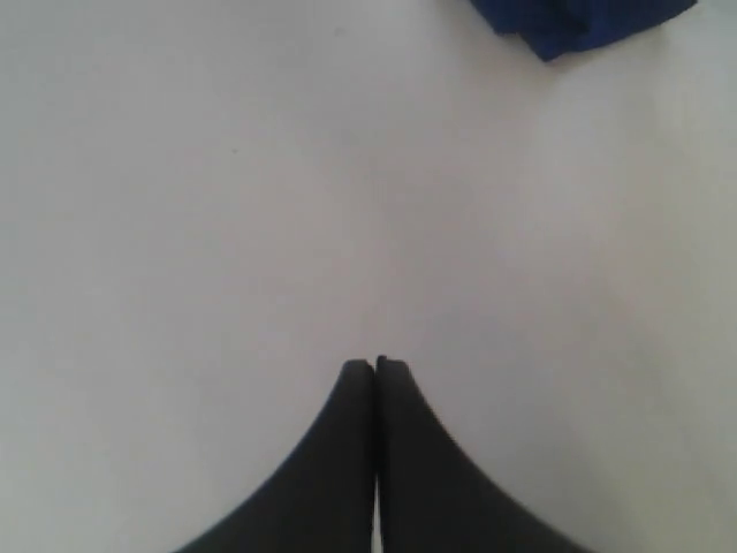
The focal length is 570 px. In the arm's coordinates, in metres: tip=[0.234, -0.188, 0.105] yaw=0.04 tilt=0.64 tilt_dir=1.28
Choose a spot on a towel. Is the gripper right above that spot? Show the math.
Towel: at (580, 22)
Where the gripper would land: (311, 396)
Offset right in the image ≈ 0.111 m
Offset up in the image ≈ 0.159 m
Image right, in the arm's axes = (cos(yaw), sin(yaw)) = (cos(0.04), sin(0.04)) = (0.999, 0.040)
Image up, in the arm's axes = (-sin(yaw), cos(yaw)) = (-0.040, 0.999)
Move = offset right · image right + offset up · image up = 0.111 · (0.999, 0.040) + 0.159 · (-0.040, 0.999) = (0.105, 0.163) m
New position = tip + move = (0.234, -0.188) + (0.105, 0.163) = (0.339, -0.025) m
Length of the move = √(0.105² + 0.163²) = 0.194 m
Lined up (within 0.02 m)? 0.194 ≥ 0.02, so no
